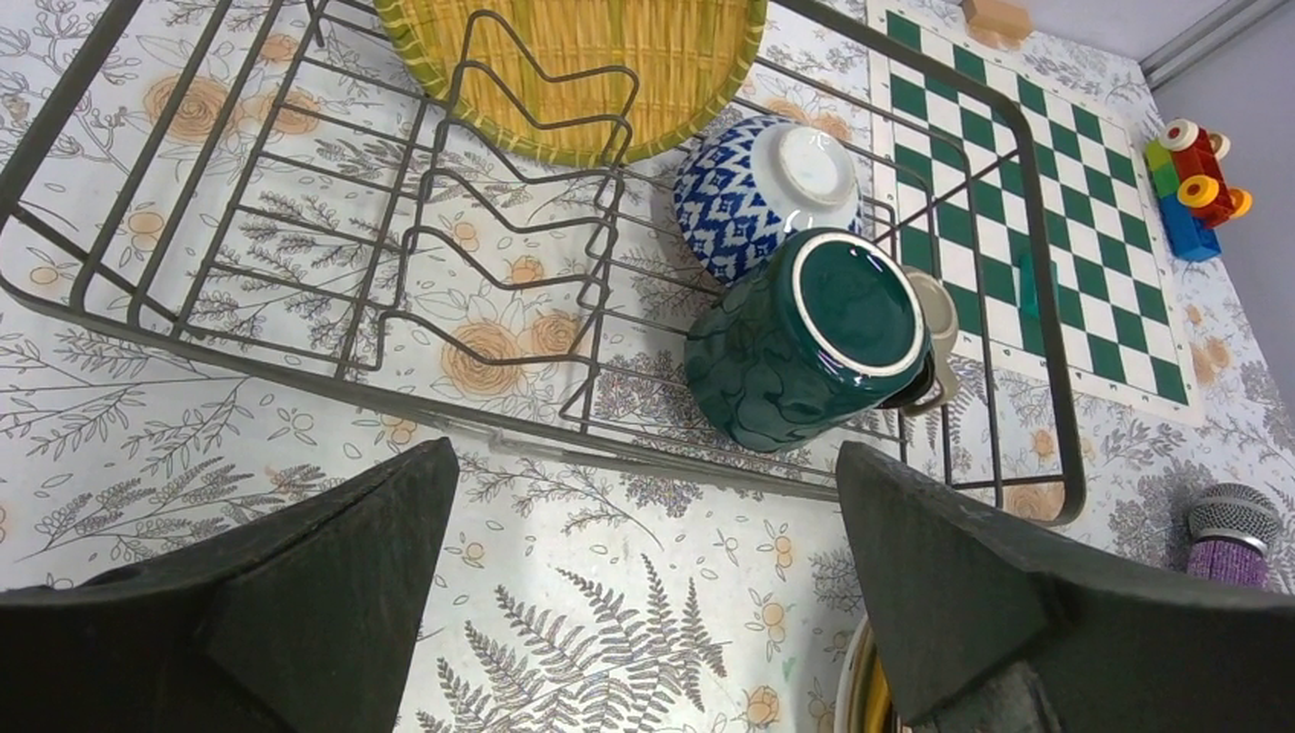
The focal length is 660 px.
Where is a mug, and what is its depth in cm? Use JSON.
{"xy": [807, 347], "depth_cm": 26.8}
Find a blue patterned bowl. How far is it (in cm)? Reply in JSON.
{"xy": [767, 184], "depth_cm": 34.2}
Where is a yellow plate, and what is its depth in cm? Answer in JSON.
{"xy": [686, 41], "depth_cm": 31.6}
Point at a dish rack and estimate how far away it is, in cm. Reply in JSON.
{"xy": [155, 304], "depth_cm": 24.6}
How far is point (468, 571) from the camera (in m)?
0.293
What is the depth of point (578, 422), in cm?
30.8
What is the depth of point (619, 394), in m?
0.349
